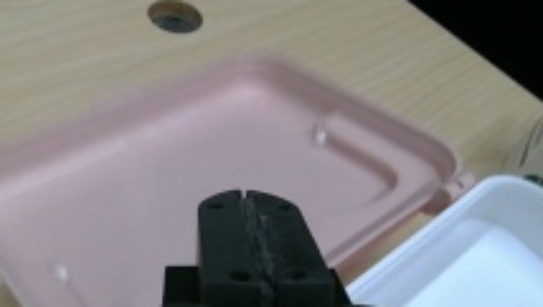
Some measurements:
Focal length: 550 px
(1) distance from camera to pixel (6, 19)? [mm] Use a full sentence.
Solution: The depth of pixel (6, 19) is 432 millimeters.
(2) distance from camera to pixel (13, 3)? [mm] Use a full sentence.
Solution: The depth of pixel (13, 3) is 446 millimeters.
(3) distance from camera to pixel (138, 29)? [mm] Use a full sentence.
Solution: The depth of pixel (138, 29) is 470 millimeters.
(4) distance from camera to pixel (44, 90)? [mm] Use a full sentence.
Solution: The depth of pixel (44, 90) is 394 millimeters.
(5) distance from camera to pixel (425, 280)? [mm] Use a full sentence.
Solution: The depth of pixel (425, 280) is 250 millimeters.
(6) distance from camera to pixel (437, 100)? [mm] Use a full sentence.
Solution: The depth of pixel (437, 100) is 525 millimeters.
